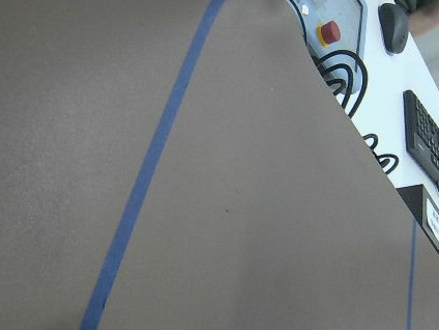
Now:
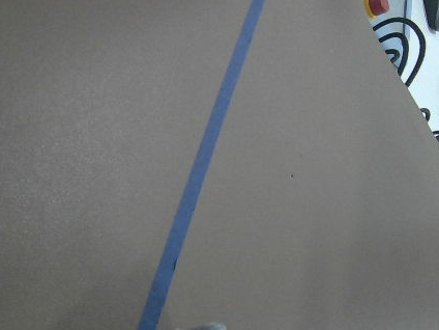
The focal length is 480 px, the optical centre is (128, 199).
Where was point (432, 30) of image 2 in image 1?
[389, 53]
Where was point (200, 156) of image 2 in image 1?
[132, 199]
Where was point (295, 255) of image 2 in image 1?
[228, 287]
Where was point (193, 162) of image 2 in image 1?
[125, 205]
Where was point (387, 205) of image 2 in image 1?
[326, 233]
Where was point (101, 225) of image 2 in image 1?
[30, 271]
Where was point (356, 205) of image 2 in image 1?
[293, 235]
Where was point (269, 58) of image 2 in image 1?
[206, 101]
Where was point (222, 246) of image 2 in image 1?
[153, 283]
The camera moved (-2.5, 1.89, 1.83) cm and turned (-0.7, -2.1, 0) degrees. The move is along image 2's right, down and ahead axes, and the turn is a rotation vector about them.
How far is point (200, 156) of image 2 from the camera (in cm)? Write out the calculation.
In image 1: (132, 199)
Lens distortion: small
Without the rotation = (132, 199) rotated by (0.7, 2.1, 0) degrees = (150, 193)
Disparity in x = 150 - 200 = -50 px
Pixels from centre = 150 - 128 = 22 px
Depth = (focal length × move right - pixels from centre × move ahead) / disparity = (480 × (-2.5) - 22 × 1.83) / (-50) = (-1200 - 40.26) / (-50) = -1240.26 / (-50) = 24.8 cm
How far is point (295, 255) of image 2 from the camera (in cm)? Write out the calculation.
In image 1: (228, 287)
Lens distortion: small
Without the rotation = (228, 287) rotated by (0.7, 2.1, 0) degrees = (246, 282)
Disparity in x = 246 - 295 = -49 px
Pixels from centre = 246 - 128 = 118 px
Depth = (focal length × move right - pixels from centre × move ahead) / disparity = (480 × (-2.5) - 118 × 1.83) / (-49) = (-1200 - 215.94) / (-49) = -1415.94 / (-49) = 28.9 cm
